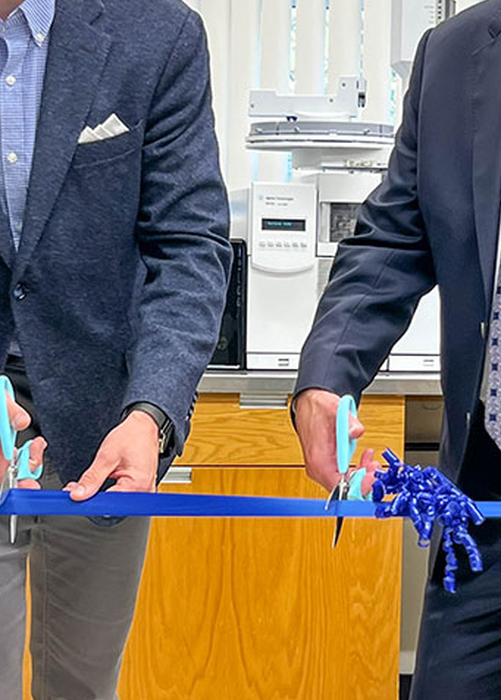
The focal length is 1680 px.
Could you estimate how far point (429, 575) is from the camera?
7.13 ft

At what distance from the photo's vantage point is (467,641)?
6.89 ft

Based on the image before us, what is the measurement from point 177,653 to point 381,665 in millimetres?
423

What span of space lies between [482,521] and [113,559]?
654mm

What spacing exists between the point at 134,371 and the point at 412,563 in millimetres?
2085

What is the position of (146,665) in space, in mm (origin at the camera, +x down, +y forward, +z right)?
(640, 3382, -212)

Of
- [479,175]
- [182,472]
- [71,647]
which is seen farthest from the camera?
[182,472]

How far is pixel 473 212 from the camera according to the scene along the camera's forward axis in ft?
6.75

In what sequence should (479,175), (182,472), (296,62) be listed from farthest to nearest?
(296,62)
(182,472)
(479,175)

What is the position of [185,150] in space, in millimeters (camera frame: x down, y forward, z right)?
(-269, 2287, -87)

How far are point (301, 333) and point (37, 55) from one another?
1343 millimetres

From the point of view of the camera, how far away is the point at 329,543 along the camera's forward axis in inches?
133

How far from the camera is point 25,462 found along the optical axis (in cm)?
192

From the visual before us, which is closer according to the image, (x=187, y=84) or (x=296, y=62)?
(x=187, y=84)

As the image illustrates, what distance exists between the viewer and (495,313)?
6.65ft

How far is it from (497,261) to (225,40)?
2.34 m

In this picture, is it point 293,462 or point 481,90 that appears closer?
point 481,90

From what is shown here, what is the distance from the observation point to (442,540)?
2.10 metres

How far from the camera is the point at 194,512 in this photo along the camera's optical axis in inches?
78.4

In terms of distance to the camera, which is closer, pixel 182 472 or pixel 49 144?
pixel 49 144

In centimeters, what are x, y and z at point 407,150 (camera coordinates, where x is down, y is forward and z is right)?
(-26, 220, 21)

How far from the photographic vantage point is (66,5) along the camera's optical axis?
223 centimetres

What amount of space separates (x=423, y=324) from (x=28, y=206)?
1454 millimetres
